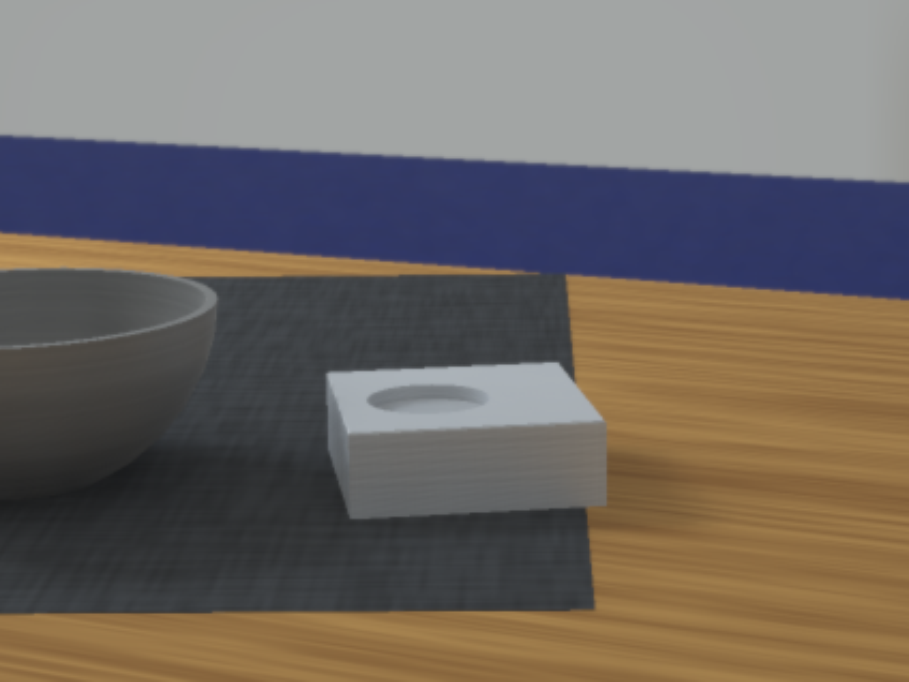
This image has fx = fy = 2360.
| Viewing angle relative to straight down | 78 degrees |
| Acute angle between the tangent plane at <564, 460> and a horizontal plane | 90 degrees |
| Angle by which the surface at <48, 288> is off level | 84 degrees |
